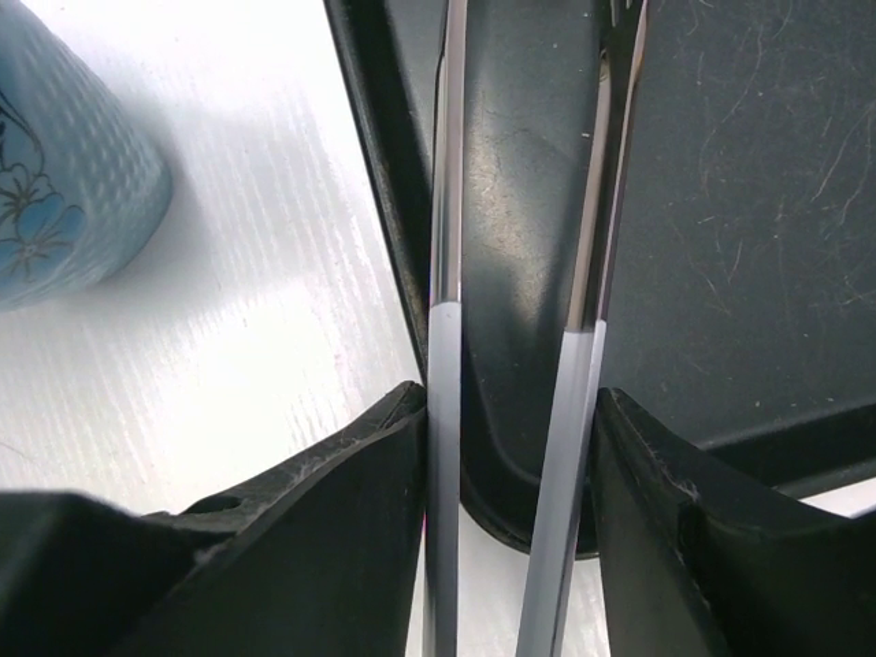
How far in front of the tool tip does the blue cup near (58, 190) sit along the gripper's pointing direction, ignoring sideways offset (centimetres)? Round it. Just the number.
1
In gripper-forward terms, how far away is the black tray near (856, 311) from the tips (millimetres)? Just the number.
51
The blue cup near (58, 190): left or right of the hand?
left
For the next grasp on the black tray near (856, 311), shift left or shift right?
right
